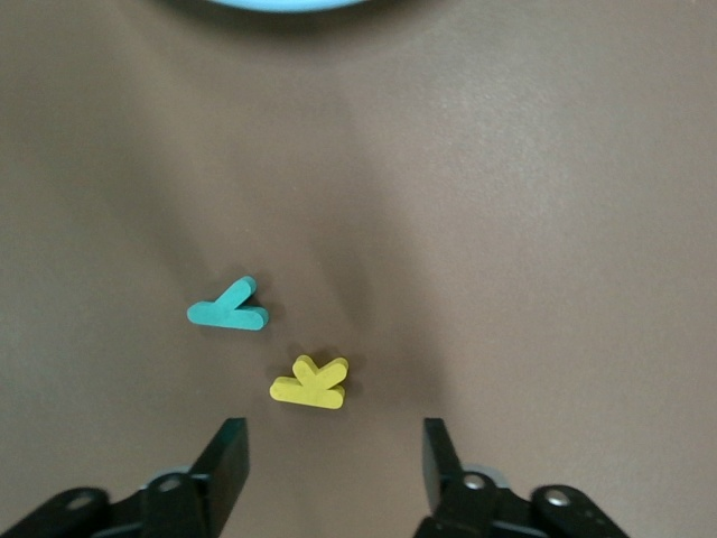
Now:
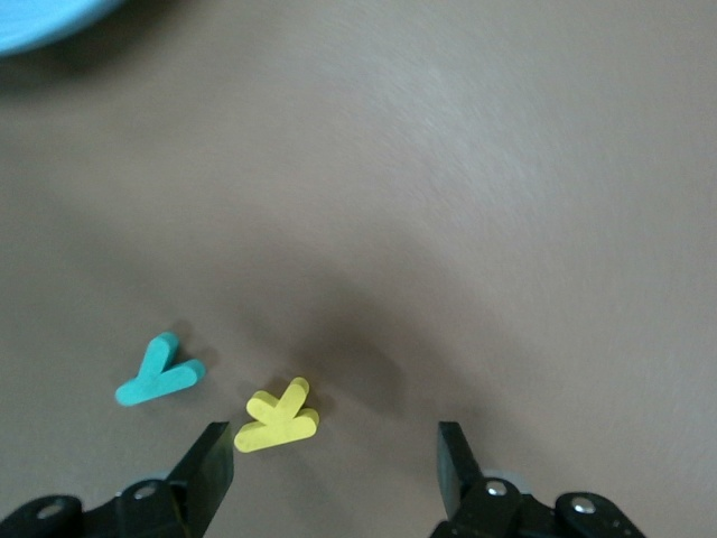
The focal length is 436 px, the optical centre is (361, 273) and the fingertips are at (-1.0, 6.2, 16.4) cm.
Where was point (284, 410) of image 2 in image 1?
[323, 380]
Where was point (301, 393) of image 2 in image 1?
[343, 373]
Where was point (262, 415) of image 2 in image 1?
[303, 377]
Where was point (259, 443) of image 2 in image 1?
[290, 397]
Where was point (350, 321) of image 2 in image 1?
[399, 327]
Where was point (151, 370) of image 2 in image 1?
[228, 303]
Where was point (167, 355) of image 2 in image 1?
[246, 297]
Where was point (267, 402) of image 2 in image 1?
[310, 368]
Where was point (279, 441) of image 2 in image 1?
[307, 402]
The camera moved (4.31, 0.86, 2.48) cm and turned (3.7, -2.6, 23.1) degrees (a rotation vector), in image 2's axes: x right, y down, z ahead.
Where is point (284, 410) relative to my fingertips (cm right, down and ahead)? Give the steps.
Same point in image 1: (323, 380)
Lens distortion: small
Without the rotation = (323, 380) rotated by (-3.7, 2.6, -23.1) degrees = (393, 412)
Disparity in x = 393 - 284 = 109 px
Pixels from centre = 393 - 361 = 32 px
Depth = (focal length × move right - pixels from centre × move ahead) / disparity = (436 × 4.31 - 32 × 2.48) / 109 = (1879.16 - 79.36) / 109 = 1799.8 / 109 = 16.5 cm
Right of the camera = (x - centre x) × depth / focal length = (284 - 361) × 16.5 / 436 = -2.9 cm
Down from the camera = (y - centre y) × depth / focal length = (410 - 273) × 16.5 / 436 = 5.2 cm
From the fingertips = (right, down, depth) - fingertips = (-2.9, 5.2, 16.5) - (-1.0, 6.2, 16.4) = (-1.9, -1.0, 0.1) cm
Between the fingers? maybe
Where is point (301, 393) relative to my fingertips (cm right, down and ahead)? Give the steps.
Same point in image 1: (343, 373)
Lens distortion: small
Without the rotation = (343, 373) rotated by (-3.7, 2.6, -23.1) degrees = (409, 398)
Disparity in x = 409 - 301 = 108 px
Pixels from centre = 409 - 361 = 48 px
Depth = (focal length × move right - pixels from centre × move ahead) / disparity = (436 × 4.31 - 48 × 2.48) / 108 = (1879.16 - 119.04) / 108 = 1760.12 / 108 = 16.3 cm
Right of the camera = (x - centre x) × depth / focal length = (301 - 361) × 16.3 / 436 = -2.2 cm
Down from the camera = (y - centre y) × depth / focal length = (393 - 273) × 16.3 / 436 = 4.5 cm
From the fingertips = (right, down, depth) - fingertips = (-2.2, 4.5, 16.3) - (-1.0, 6.2, 16.4) = (-1.2, -1.7, -0.1) cm
Between the fingers? maybe
